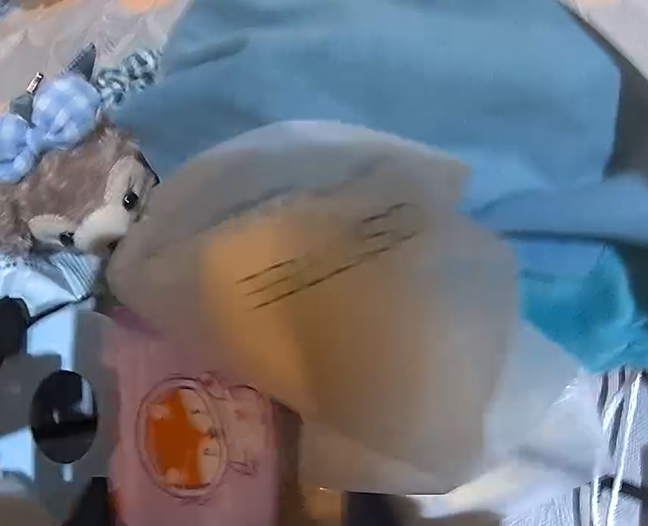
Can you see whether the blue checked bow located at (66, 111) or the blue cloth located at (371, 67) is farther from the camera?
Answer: I'd go with the blue checked bow.
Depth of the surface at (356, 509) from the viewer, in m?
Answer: About 0.094 metres.
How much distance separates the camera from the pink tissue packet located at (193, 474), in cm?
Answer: I'd say 8.9 centimetres.
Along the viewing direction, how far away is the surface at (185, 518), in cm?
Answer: It's roughly 8.5 centimetres from the lens.
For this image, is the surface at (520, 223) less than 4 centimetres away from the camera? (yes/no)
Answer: no
